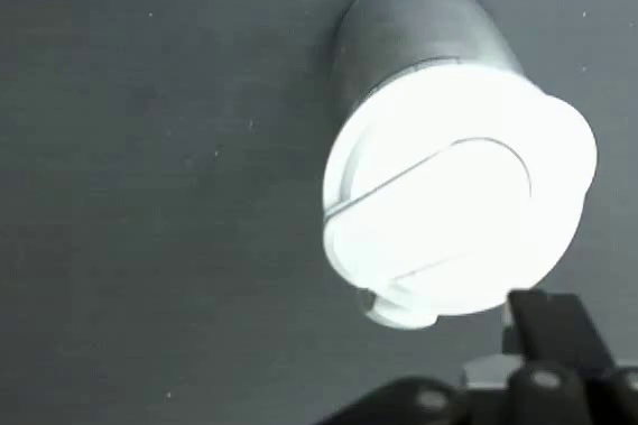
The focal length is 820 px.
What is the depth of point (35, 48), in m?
0.480
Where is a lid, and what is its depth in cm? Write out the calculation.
Pixel: (450, 205)
Edge pixels: (330, 160), (571, 237)
Span in pixels = sqrt((571 - 330)^2 + (237 - 160)^2) = 253 px
Real span: about 8.6 cm
Distance from the camera = focal length * real span / span in pixels = 820 * 8.6 / 253 = 27.9 cm
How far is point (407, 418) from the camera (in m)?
0.115
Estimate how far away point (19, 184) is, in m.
0.514
